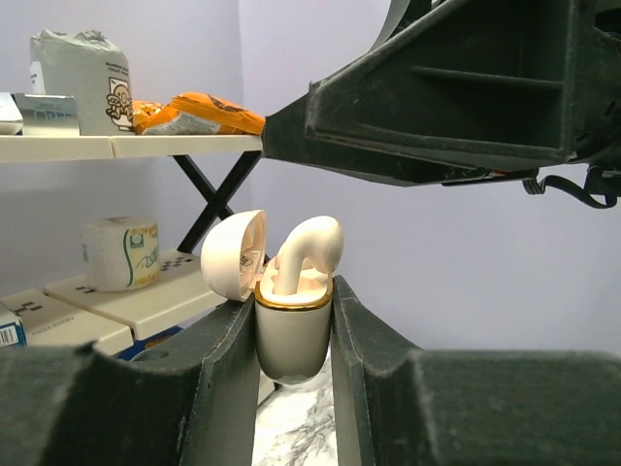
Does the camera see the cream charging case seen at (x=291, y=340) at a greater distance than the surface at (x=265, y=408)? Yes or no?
No.
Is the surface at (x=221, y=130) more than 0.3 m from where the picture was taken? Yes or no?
Yes.
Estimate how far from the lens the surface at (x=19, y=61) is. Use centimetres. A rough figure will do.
55 cm.
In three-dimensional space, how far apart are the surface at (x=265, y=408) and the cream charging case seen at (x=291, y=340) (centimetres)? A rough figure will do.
approx 58 cm
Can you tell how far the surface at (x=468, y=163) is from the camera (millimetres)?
That's 126 mm.
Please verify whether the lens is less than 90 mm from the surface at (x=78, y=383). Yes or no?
Yes.
